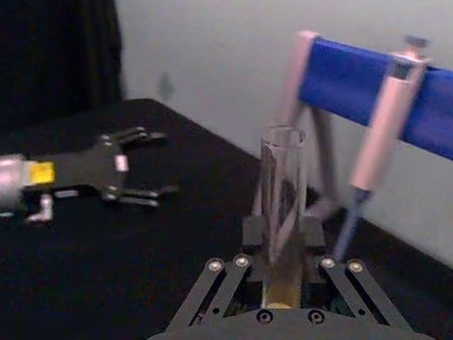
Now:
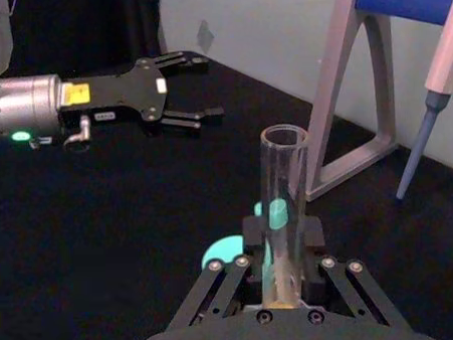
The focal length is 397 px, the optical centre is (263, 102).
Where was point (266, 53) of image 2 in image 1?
[223, 111]
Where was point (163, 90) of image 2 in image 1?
[123, 168]
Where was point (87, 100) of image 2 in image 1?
[50, 179]
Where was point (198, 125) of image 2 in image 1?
[155, 203]
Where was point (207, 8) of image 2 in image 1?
[169, 62]
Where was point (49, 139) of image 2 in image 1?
[10, 214]
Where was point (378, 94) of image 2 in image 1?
[321, 164]
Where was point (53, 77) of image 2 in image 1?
[18, 157]
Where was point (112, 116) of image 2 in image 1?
[73, 193]
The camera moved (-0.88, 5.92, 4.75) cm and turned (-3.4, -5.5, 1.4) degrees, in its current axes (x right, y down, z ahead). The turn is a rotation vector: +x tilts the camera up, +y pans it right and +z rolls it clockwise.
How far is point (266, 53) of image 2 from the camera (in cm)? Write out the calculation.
In image 1: (223, 111)
Lens distortion: small
With the camera's turn undone = (223, 111) rotated by (3.4, 5.5, -1.4) degrees = (261, 88)
Parallax in y = 88 - 53 = 35 px
Pixels from centre = 88 - 102 = -14 px
Depth = (focal length · move down - pixels from centre · move ahead) / parallax = (397 · 5.92 - (-14) · 4.75) / 35 = (2350.24 - (-66.5)) / 35 = 2416.74 / 35 = 69.0 cm
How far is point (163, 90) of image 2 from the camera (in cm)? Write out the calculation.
In image 1: (123, 168)
Lens distortion: small
With the camera's turn undone = (123, 168) rotated by (3.4, 5.5, -1.4) degrees = (167, 145)
Parallax in y = 145 - 90 = 55 px
Pixels from centre = 145 - 102 = 43 px
Depth = (focal length · move down - pixels from centre · move ahead) / parallax = (397 · 5.92 - 43 · 4.75) / 55 = (2350.24 - 204.25) / 55 = 2145.99 / 55 = 39.0 cm
